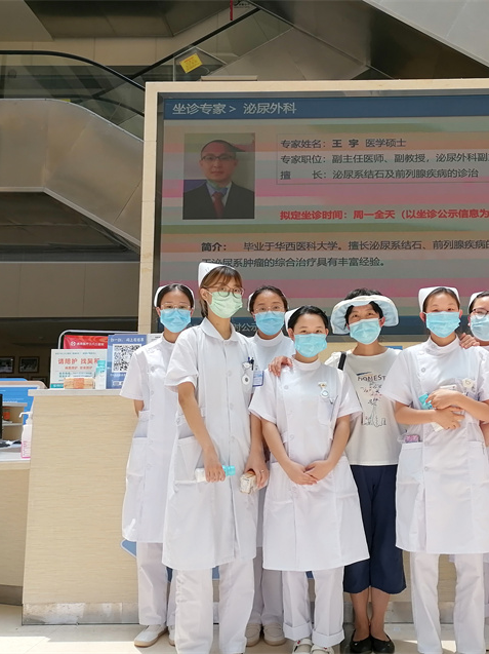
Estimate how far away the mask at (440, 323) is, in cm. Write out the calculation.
Edges: (425, 322), (460, 322)
Actual size: about 14.7 cm
Apparent size = 460 - 425 = 35 px
Focal length: about 650 px
Distance = focal length * actual size / apparent size = 650 * 14.7 / 35 = 273.0 cm
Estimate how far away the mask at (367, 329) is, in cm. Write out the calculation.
Edges: (349, 330), (381, 330)
Actual size: about 14.5 cm
Apparent size = 381 - 349 = 32 px
Distance = focal length * actual size / apparent size = 650 * 14.5 / 32 = 294.5 cm
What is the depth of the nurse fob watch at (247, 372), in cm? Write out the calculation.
Edges: (250, 358), (249, 386)
Actual size: about 11.7 cm
Apparent size = sqrt((250 - 249)^2 + (386 - 358)^2) = 28 px
Distance = focal length * actual size / apparent size = 650 * 11.7 / 28 = 271.6 cm
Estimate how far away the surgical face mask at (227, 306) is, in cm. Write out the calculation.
Edges: (208, 305), (242, 305)
Actual size: about 13.9 cm
Apparent size = 242 - 208 = 34 px
Distance = focal length * actual size / apparent size = 650 * 13.9 / 34 = 265.7 cm
